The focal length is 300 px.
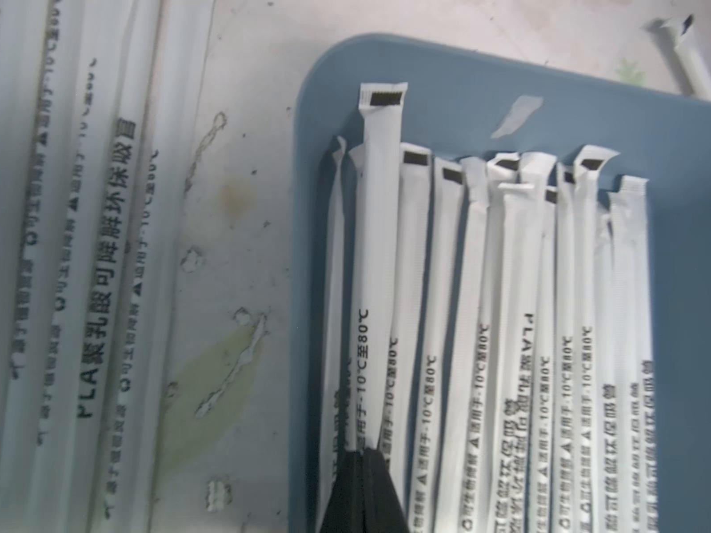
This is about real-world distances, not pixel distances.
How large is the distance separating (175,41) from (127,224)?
6.2 cm

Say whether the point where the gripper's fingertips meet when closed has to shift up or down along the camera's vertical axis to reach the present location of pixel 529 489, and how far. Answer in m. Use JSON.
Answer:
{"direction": "down", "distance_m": 0.029}

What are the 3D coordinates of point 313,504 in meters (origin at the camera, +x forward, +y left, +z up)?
(0.095, 0.014, -0.074)

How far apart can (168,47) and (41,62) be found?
0.037 meters

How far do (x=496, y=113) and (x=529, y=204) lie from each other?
3.7 centimetres

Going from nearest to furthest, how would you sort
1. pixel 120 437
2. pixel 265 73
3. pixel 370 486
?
pixel 370 486 → pixel 120 437 → pixel 265 73

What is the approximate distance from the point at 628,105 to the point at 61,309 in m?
0.197

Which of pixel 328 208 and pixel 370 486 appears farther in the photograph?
pixel 328 208

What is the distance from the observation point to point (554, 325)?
0.125 meters

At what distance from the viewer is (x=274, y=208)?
0.369 feet

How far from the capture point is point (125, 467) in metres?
0.094

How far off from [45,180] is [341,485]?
12.4 cm

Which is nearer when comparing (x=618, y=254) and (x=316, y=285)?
(x=316, y=285)

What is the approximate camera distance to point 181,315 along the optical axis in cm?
10.2

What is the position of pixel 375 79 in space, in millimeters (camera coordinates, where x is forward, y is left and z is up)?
(95, -6, 53)

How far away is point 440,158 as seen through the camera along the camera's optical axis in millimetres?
122

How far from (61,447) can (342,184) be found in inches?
4.69

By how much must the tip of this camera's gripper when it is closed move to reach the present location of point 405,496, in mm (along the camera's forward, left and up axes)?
(13, -16, -23)

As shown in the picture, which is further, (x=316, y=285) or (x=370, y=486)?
(x=316, y=285)

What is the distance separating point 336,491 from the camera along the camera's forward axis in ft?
0.235

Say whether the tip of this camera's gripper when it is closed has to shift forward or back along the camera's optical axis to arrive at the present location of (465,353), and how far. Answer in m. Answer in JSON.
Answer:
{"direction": "forward", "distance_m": 0.021}

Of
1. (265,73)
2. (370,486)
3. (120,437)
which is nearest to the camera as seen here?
(370,486)

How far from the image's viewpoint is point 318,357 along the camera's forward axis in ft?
0.340

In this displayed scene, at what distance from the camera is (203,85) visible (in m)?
0.111

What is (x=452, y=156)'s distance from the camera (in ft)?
0.418

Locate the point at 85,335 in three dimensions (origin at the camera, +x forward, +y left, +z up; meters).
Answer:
(0.096, 0.086, -0.021)

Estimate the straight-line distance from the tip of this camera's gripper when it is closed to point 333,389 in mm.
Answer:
21
